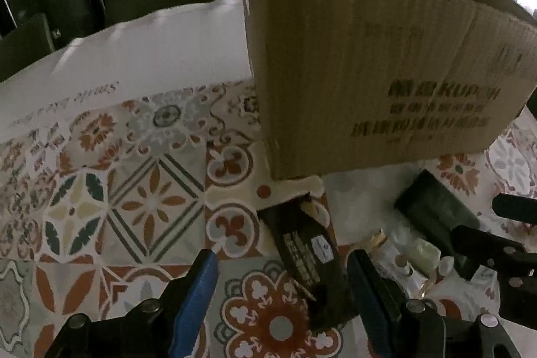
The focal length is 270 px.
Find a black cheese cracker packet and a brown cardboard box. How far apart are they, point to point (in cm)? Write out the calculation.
Black cheese cracker packet: pixel (308, 253), depth ~ 16.5 cm
Brown cardboard box: pixel (383, 54), depth ~ 11.0 cm
Offset across the image ~ 11.0 cm
Depth offset = 16.5 - 11.0 = 5.5 cm
Total distance = sqrt(offset across the image**2 + depth offset**2) = sqrt(11.0**2 + 5.5**2) = 12.3 cm
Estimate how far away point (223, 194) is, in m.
0.20
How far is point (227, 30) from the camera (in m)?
0.34
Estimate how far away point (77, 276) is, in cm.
16.0
